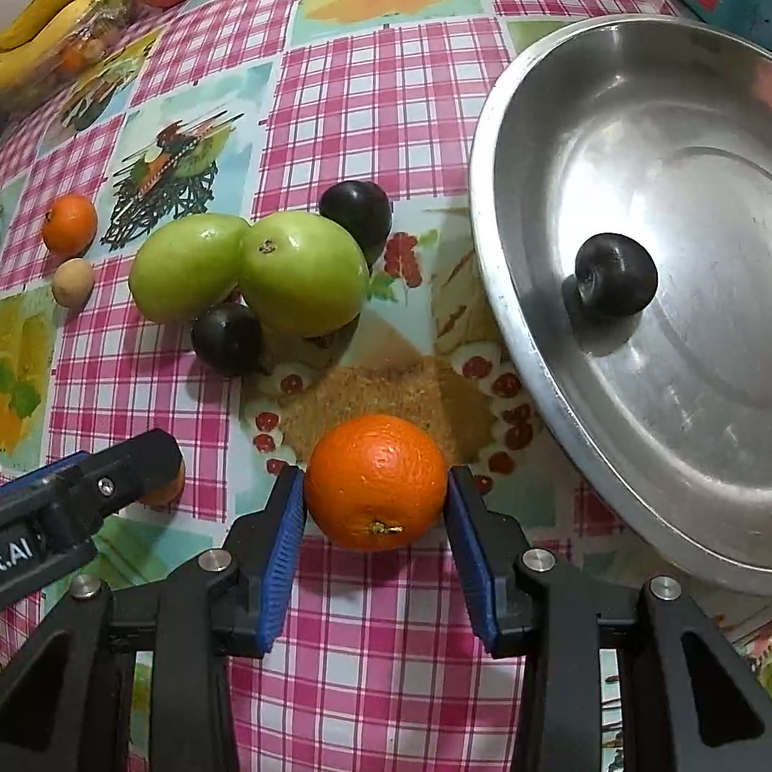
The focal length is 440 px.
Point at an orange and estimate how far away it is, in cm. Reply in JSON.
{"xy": [378, 473], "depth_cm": 10.4}
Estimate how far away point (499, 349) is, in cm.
14.2
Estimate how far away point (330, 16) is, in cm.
20.2
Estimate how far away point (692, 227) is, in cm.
13.1
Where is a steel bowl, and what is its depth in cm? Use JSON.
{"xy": [703, 412], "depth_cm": 11.8}
